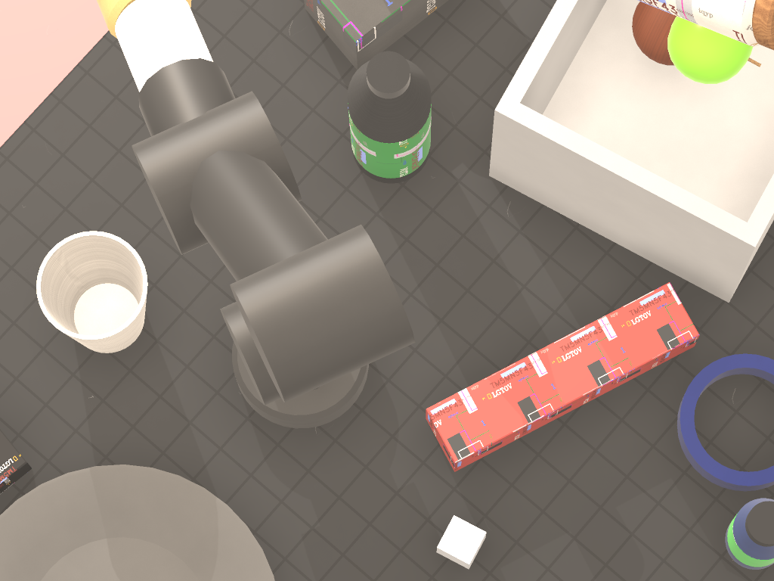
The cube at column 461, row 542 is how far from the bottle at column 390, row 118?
31cm
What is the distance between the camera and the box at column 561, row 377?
204cm
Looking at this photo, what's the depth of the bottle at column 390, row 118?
198cm
